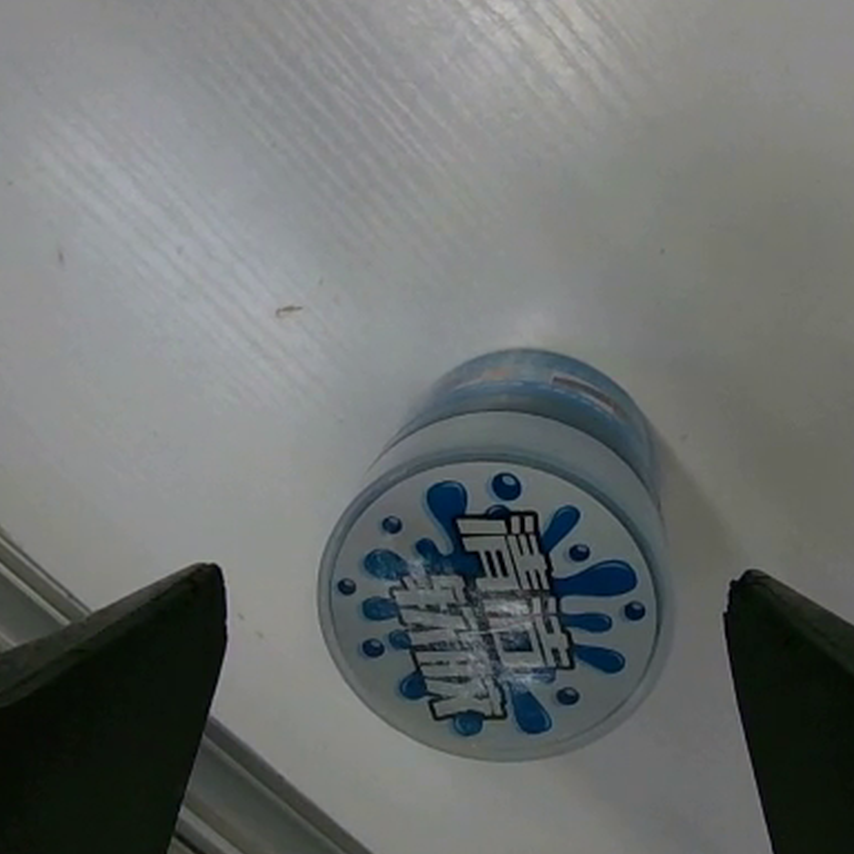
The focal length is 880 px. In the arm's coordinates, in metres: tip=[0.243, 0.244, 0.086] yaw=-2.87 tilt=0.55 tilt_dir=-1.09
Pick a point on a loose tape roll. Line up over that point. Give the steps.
Loose tape roll: at (499, 594)
Where the gripper would land: (474, 582)
Gap right in the image: about 0.005 m
Gap up in the image: about -0.002 m
Image right, in the arm's axes = (cos(yaw), sin(yaw)) = (cos(-2.87), sin(-2.87)) = (-0.963, -0.268)
Image up, in the arm's axes = (-sin(yaw), cos(yaw)) = (0.268, -0.963)
Move = gap right * image right + gap up * image up = 0.005 * (-0.963, -0.268) + (-0.002) * (0.268, -0.963) = (-0.005, 0.001) m
Goal = tip + move = (0.243, 0.244) + (-0.005, 0.001) = (0.238, 0.245) m
Distance to move = sqrt((-0.005)^2 + 0.001^2) = 0.005 m
Lined up before the move (within 0.02 m)? 0.005 < 0.02, so yes
